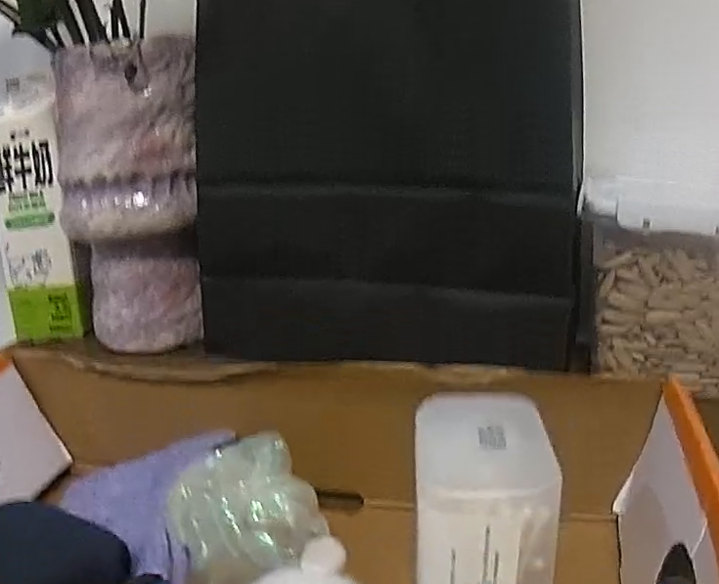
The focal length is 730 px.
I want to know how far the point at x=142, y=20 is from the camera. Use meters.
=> 0.528 m
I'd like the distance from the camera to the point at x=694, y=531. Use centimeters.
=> 20.3 cm
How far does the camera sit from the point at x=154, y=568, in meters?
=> 0.247 m
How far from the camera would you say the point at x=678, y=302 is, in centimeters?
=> 40.9 cm
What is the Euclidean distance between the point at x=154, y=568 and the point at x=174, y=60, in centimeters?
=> 37.8 cm
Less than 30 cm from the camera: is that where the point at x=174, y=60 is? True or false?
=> false
